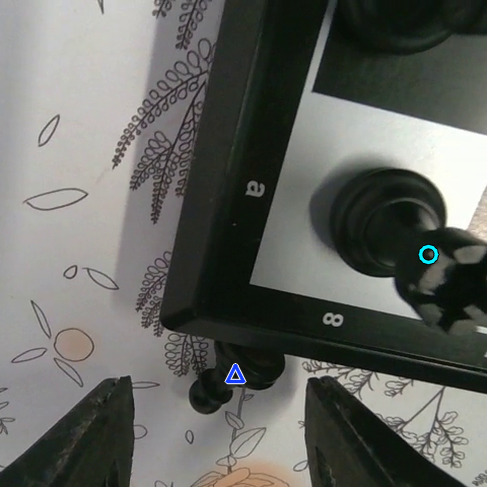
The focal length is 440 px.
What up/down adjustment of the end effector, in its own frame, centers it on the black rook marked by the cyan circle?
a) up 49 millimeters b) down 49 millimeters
a
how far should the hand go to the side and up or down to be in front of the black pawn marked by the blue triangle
right 4 millimeters; up 7 millimeters
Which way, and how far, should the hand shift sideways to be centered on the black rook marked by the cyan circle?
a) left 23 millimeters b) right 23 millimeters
b
